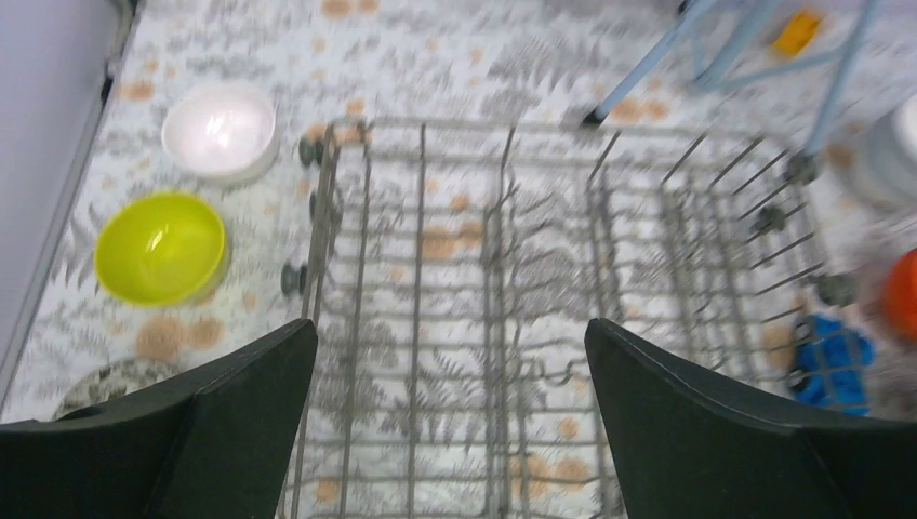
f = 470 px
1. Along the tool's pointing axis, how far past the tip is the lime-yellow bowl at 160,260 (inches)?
8.4 inches
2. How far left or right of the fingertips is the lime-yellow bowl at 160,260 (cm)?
29.3 centimetres left
